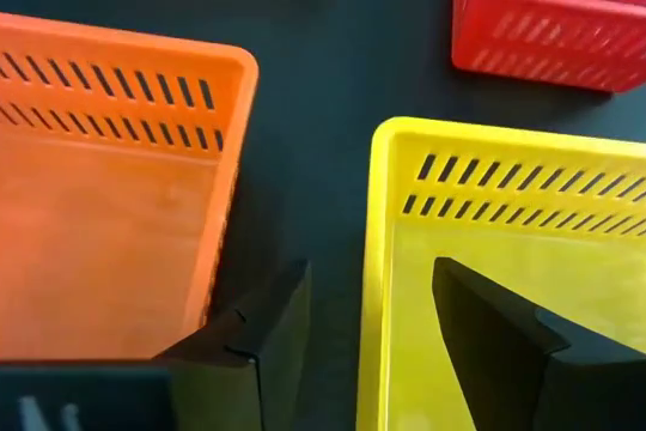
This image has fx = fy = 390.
[INFO] depth at the yellow basket @ (584, 219): 0.148 metres
[INFO] the red basket @ (592, 43) distance from lens: 0.153 metres
[INFO] forward fingertip travel left to the orange basket @ (105, 109): 0.049 metres
[INFO] the red basket @ (592, 43) in-plane TCP correction: 0.087 metres to the right, 0.066 metres up
[INFO] the yellow basket @ (584, 219) in-plane TCP correction: 0.080 metres to the right, 0.003 metres up
[INFO] sideways and up-down end effector shift to the orange basket @ (105, 109): 0.098 metres to the left, 0.043 metres up
